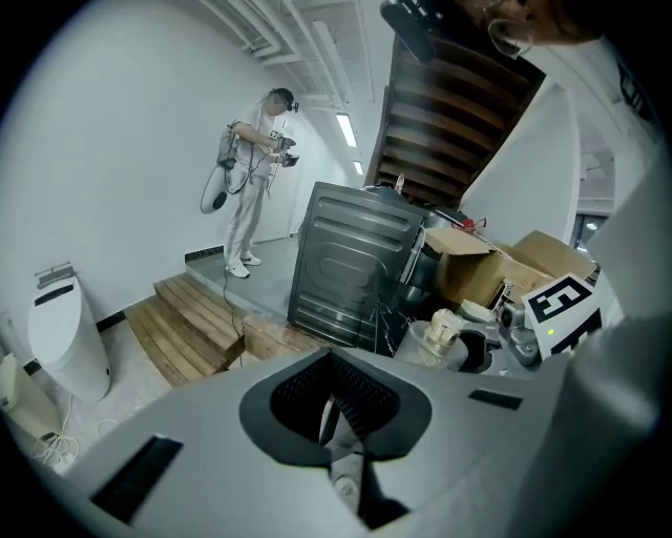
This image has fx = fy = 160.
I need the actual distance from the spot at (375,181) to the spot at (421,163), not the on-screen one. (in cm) The distance is about 73.6 cm.
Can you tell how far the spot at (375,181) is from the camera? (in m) Looks like 2.200 m.
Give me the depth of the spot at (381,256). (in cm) Estimated at 69.5 cm.
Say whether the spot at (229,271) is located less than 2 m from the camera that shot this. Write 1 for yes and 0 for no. 1
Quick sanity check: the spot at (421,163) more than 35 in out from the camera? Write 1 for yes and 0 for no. 1
